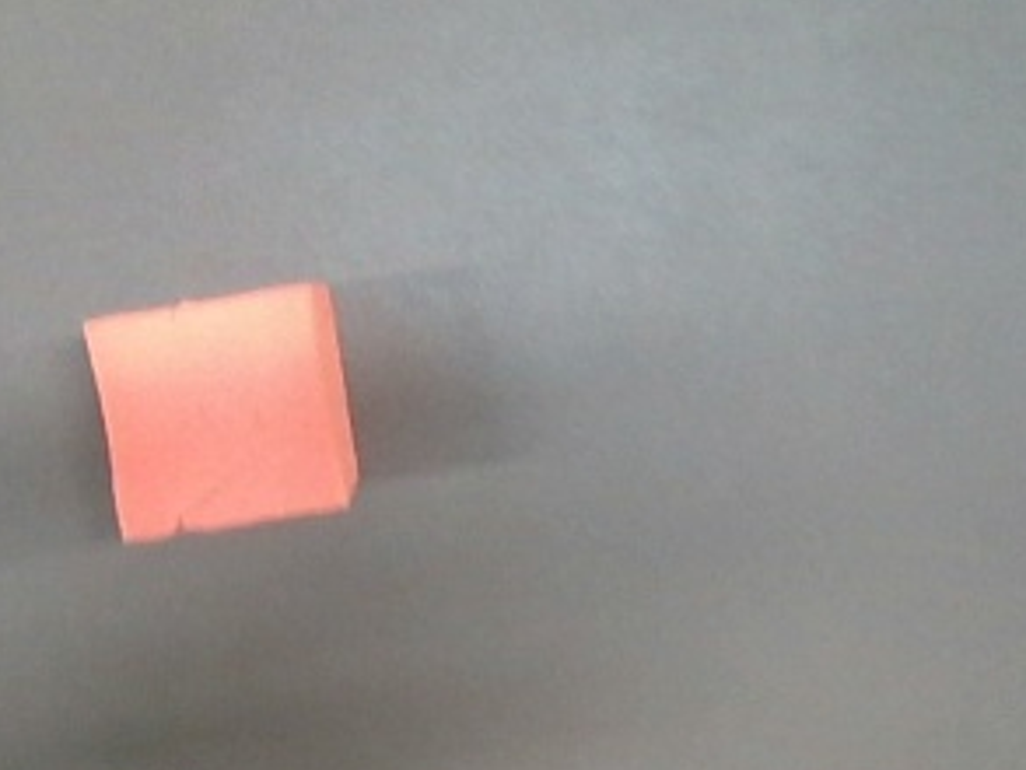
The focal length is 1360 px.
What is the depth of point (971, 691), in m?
0.439
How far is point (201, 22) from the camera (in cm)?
40.0
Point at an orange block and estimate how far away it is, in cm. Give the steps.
Location: (222, 393)
Edge pixels: (108, 431), (346, 393)
Apparent size = √((346 − 108)² + (431 − 393)²) = 241 px
Physical size ≈ 6.6 cm
Distance = focal length × physical size ÷ apparent size = 1360 × 6.6 ÷ 241 = 37.2 cm
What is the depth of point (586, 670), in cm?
43.5
